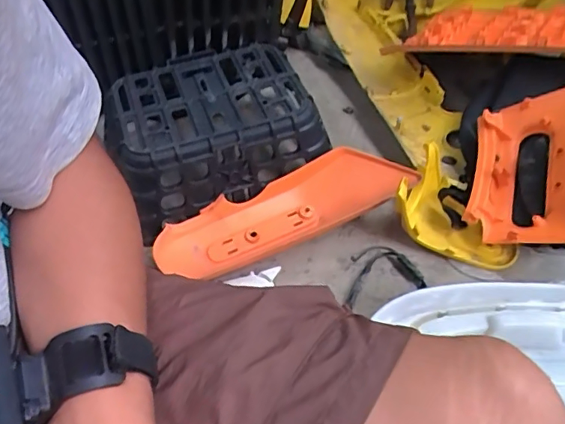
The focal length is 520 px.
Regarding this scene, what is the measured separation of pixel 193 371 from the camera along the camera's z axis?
0.975ft

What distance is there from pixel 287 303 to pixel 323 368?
5.5cm

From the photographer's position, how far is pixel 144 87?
0.707 m

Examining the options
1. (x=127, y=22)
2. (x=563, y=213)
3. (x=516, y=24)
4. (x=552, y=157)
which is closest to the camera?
(x=563, y=213)

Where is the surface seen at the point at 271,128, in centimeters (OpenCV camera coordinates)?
(-1.4, -10.5, 65.7)

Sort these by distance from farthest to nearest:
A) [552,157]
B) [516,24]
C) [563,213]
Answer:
1. [516,24]
2. [552,157]
3. [563,213]

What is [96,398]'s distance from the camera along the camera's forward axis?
0.276m

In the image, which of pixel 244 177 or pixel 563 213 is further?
pixel 244 177

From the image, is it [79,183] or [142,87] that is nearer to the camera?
[79,183]

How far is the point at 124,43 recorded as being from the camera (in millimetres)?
765

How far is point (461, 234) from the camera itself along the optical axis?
66.3 cm

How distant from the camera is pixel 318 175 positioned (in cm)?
68.8

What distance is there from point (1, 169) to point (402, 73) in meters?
0.693

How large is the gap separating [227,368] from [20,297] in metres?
0.138

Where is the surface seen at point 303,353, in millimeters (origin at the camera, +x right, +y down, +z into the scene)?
(12, 79, 293)

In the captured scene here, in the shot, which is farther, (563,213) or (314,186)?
(314,186)

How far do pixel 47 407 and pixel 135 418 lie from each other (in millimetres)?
49

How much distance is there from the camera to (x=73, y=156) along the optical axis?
340 millimetres

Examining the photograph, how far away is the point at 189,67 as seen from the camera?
72.5 centimetres

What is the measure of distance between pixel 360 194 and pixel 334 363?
0.399 m

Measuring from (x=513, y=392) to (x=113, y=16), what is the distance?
0.702 meters

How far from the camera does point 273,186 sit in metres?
0.689

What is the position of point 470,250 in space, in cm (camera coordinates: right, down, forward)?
(23.2, 4.8, 64.6)
